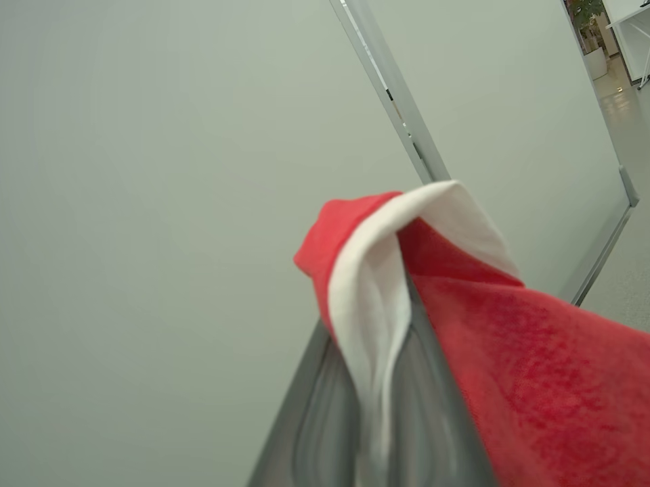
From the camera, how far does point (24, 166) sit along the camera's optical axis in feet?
1.261

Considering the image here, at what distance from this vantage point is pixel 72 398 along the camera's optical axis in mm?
398

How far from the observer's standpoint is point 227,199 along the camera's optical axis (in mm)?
484

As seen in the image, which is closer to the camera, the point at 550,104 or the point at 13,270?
the point at 13,270

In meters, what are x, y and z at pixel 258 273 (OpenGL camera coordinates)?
(-0.095, -0.044, -0.502)

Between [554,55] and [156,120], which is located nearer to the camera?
[156,120]

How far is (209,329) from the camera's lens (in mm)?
469

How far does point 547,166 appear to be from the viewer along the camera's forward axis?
35.36 inches

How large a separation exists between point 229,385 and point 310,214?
278mm

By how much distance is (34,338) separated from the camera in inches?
15.14

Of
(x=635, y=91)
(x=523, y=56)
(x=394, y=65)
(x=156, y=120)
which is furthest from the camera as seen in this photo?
(x=635, y=91)

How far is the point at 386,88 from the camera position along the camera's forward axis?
636mm

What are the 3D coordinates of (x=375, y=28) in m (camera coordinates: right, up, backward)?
(0.100, 0.430, -0.624)

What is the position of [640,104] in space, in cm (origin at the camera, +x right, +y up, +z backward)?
(270.6, 119.9, -240.2)

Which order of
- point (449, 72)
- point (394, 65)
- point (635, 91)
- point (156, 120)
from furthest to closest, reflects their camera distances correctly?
point (635, 91) → point (449, 72) → point (394, 65) → point (156, 120)

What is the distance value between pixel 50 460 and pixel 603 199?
5.007 feet

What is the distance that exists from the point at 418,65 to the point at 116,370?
75.7 centimetres

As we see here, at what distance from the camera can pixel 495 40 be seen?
82.6 centimetres

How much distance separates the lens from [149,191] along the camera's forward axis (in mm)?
439

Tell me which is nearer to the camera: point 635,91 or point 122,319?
point 122,319

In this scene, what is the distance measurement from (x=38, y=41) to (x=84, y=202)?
0.193 m

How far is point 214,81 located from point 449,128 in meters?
0.507

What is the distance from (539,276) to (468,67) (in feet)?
1.921
